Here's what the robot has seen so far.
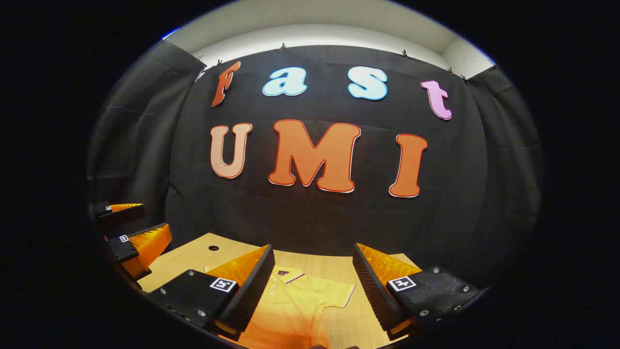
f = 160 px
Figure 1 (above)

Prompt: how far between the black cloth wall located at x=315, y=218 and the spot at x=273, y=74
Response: 767 mm

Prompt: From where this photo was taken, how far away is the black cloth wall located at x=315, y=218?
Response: 622 mm

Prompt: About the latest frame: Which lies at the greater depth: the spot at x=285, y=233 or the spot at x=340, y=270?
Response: the spot at x=285, y=233

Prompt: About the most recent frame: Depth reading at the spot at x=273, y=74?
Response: 563 mm

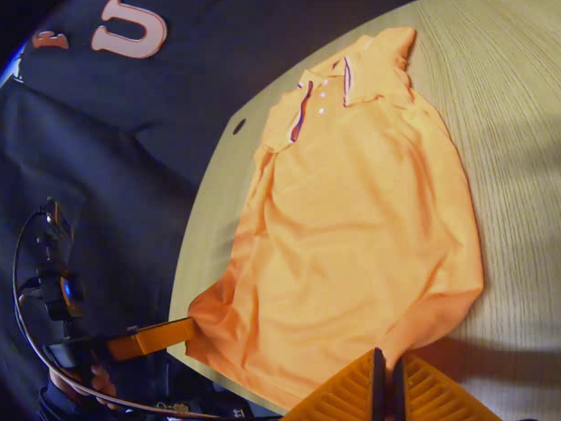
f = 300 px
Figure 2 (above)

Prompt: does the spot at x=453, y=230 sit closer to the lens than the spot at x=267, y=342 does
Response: yes

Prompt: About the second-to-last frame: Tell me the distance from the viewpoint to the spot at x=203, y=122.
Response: 648 mm

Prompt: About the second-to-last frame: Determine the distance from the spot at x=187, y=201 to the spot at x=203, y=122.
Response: 498 mm

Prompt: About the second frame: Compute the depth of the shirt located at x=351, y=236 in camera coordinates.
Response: 221 mm

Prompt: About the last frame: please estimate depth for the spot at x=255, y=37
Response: 579 mm

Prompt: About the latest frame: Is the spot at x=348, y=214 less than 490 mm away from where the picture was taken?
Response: yes

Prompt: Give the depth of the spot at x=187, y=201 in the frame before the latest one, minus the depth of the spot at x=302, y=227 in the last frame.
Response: 371 mm

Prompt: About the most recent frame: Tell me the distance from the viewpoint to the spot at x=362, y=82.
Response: 308 mm

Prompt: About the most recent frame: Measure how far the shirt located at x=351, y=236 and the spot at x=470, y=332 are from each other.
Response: 121 mm

